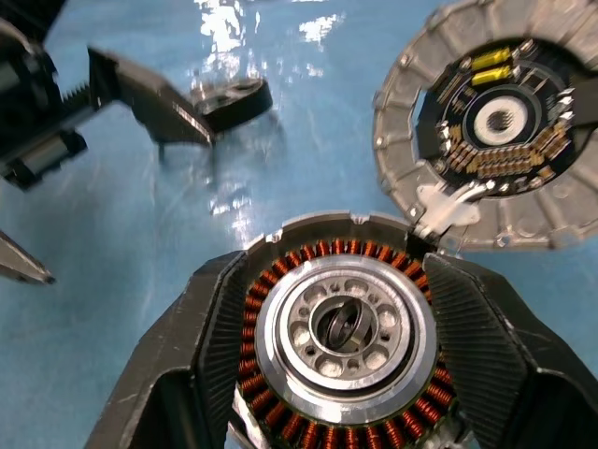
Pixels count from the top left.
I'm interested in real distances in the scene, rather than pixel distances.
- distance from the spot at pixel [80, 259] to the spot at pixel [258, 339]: 5.0 in
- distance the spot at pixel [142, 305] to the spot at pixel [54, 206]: 4.2 in
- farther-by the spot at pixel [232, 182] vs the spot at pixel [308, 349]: 3.9 in
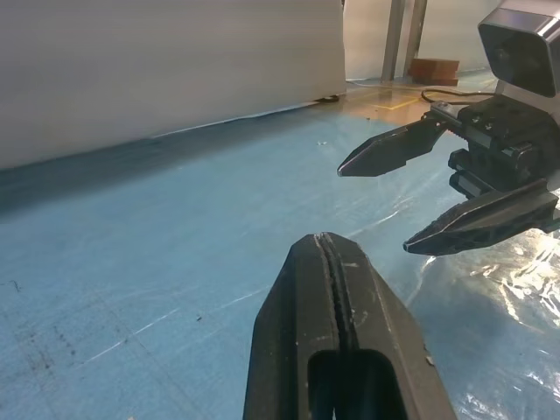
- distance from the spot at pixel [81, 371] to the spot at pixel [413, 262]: 8.7 in
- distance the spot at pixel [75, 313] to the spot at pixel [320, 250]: 7.9 in
